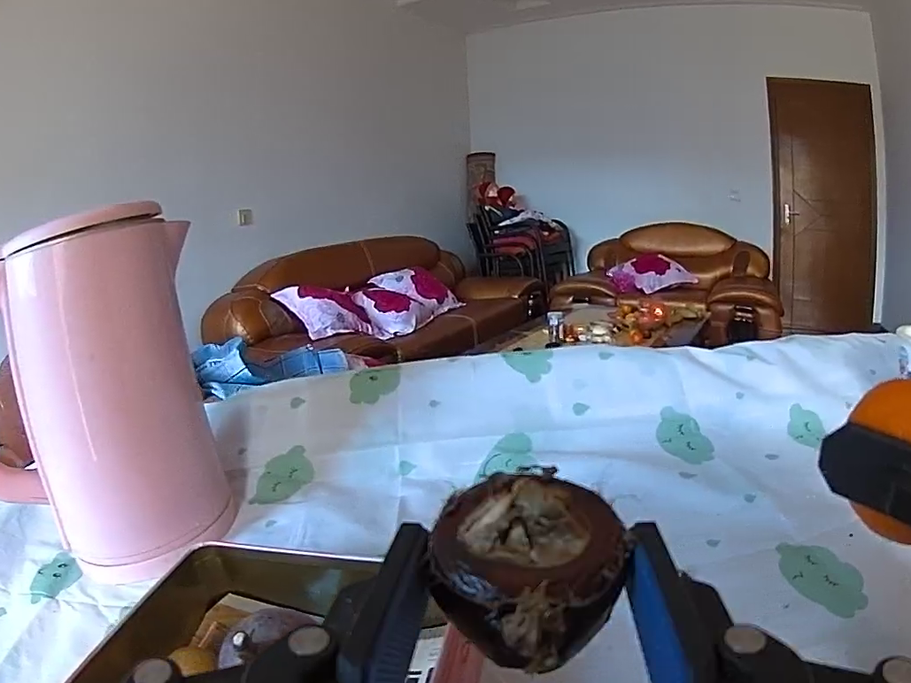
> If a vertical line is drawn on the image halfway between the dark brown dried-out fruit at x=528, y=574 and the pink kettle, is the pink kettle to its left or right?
Left
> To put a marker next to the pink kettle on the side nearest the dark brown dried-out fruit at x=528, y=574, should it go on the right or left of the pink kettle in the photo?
Right
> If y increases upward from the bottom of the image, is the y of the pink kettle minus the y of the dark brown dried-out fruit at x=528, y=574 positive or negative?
Positive
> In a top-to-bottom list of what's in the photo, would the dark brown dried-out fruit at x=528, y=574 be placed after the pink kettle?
Yes
